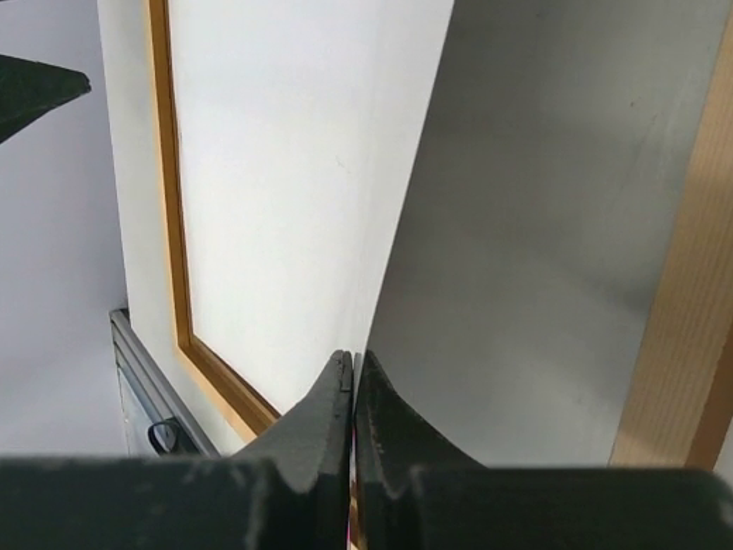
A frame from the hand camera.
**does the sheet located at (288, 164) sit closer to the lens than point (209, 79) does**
yes

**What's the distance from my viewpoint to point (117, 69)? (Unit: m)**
Estimated at 0.461 meters.

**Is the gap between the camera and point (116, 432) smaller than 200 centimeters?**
yes

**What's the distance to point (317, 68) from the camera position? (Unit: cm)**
The camera is 22.1 centimeters from point (317, 68).

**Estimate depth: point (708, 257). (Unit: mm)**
Estimated at 112 millimeters.

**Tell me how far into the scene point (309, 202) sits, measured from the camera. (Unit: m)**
0.243 meters, roughly.

